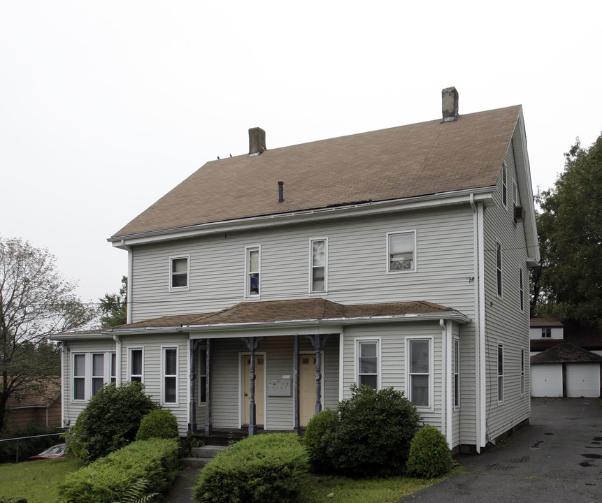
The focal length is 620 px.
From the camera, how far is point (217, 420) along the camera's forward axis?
58.6 feet

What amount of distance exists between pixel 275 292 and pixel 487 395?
20.9 feet

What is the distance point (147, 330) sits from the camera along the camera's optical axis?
17.3 metres

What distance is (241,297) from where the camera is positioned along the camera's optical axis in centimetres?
1831

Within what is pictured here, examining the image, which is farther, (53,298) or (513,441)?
(53,298)

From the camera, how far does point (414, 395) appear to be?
1415 centimetres

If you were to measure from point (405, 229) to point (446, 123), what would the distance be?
6085mm

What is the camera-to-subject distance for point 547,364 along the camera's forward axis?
126 ft

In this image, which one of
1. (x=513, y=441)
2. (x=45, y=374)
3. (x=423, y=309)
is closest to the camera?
(x=423, y=309)

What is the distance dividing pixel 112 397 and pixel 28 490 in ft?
10.2

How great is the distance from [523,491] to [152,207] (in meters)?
15.7

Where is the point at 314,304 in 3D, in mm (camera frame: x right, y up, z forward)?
(371, -1402, 16438)

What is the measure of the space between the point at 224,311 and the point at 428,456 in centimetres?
742

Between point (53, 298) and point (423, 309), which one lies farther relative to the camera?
point (53, 298)

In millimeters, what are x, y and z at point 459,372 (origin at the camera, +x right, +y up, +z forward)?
(3829, -2926, 14930)

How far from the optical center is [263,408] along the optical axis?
17453mm

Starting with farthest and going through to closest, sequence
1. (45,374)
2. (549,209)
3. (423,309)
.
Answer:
(549,209), (45,374), (423,309)

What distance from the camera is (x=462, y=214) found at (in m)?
15.4

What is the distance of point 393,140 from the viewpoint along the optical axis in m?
20.8

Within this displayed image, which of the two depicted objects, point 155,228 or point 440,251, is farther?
point 155,228

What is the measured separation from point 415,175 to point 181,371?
8.47m

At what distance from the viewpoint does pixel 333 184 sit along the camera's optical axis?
18.8m

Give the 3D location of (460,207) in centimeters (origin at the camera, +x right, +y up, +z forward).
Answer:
(396, 109, 1539)
